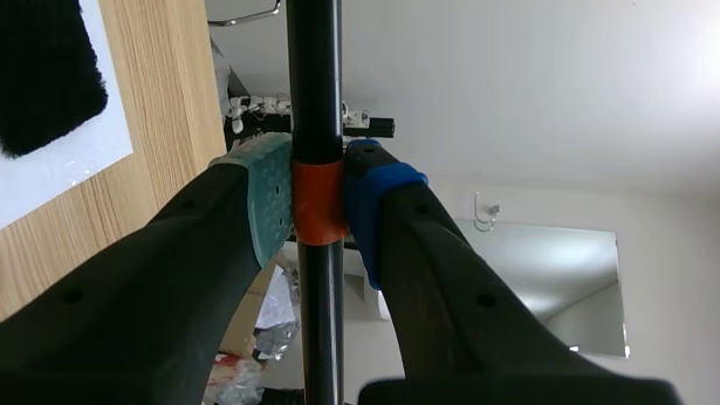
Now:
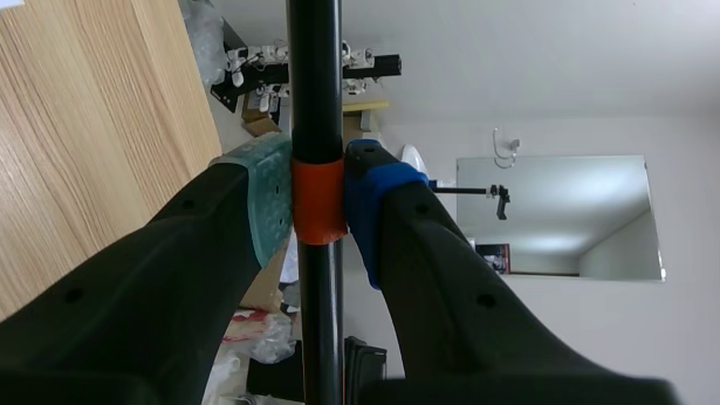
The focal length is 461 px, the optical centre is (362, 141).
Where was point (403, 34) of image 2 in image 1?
[398, 98]
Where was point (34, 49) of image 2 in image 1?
hidden
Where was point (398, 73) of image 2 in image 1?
[391, 135]
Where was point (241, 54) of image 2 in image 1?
[243, 102]
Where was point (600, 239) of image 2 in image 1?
[568, 304]
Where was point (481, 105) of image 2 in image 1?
[465, 168]
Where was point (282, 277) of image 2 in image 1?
[258, 323]
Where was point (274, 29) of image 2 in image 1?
[277, 83]
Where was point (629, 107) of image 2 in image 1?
[603, 183]
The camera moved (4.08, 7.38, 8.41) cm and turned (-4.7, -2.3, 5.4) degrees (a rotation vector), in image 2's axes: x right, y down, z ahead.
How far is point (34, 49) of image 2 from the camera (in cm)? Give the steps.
Match in image 1: hidden, so can't triangulate
Depth ≈ 34.6 cm
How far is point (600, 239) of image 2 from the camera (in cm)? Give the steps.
Match in image 1: (568, 304)
Lens distortion: small
With the camera's turn undone = (568, 304) rotated by (4.7, 2.3, -5.4) degrees = (598, 245)
Disparity in y = 245 - 239 = 6 px, too small to triangulate
Depth ≈ 229.0 cm
